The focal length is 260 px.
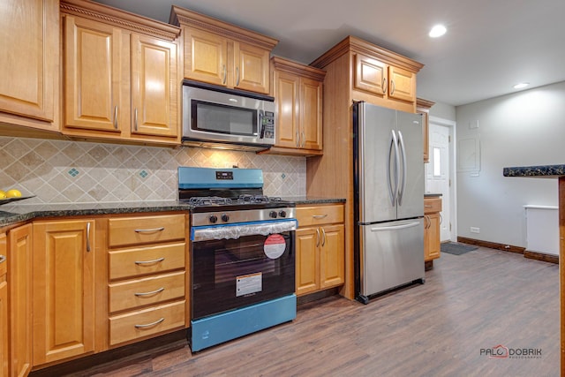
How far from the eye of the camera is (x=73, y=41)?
1.71 m

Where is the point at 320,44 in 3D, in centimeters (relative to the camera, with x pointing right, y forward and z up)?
(39, 266, 148)

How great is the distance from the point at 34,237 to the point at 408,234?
9.64 ft

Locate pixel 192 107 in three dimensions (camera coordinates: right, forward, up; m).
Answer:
(-0.72, 2.04, 0.64)

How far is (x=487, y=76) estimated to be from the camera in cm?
351

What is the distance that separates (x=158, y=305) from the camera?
1695mm

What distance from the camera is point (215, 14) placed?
2154 mm

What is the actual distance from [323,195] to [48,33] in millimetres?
2446

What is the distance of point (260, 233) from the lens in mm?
1957

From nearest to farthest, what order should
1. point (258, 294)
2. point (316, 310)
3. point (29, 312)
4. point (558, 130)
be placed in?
point (29, 312)
point (258, 294)
point (316, 310)
point (558, 130)

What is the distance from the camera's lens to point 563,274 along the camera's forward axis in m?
0.90

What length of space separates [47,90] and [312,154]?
2157 mm

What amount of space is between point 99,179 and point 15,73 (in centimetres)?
88

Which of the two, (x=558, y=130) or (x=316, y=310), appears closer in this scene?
(x=316, y=310)

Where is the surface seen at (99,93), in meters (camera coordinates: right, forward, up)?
(-1.27, 1.79, 0.66)

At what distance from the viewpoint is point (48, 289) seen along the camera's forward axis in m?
1.43

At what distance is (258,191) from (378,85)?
64.5 inches

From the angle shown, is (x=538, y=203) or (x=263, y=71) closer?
(x=263, y=71)

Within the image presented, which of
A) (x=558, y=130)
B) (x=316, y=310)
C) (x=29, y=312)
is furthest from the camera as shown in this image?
(x=558, y=130)

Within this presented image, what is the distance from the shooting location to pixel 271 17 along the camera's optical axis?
2.20 metres

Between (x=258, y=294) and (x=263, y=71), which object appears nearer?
(x=258, y=294)

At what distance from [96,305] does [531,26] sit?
4.12m

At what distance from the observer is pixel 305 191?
310 centimetres
